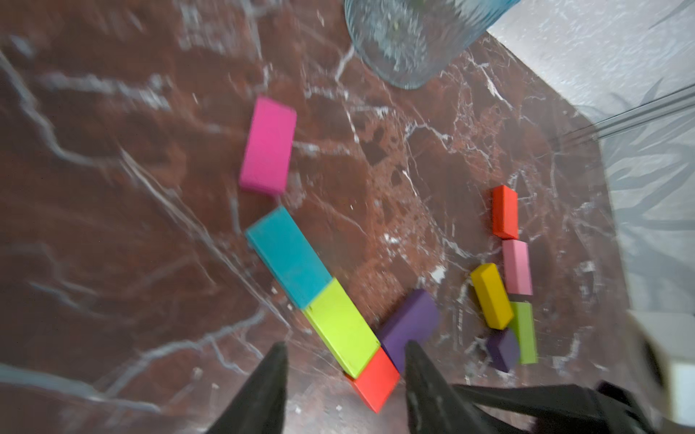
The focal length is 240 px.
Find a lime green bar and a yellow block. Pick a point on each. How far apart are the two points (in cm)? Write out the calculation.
Lime green bar: pixel (336, 320), depth ≈ 16.9 cm
Yellow block: pixel (486, 279), depth ≈ 25.7 cm
Offset across the image ≈ 15.5 cm
Depth offset = 25.7 − 16.9 = 8.8 cm
Straight-line distance = √(offset across the image² + depth offset²) = √(15.5² + 8.8²) = 17.8 cm
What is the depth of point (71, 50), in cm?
13.7
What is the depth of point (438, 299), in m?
0.238
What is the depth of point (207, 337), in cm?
14.4
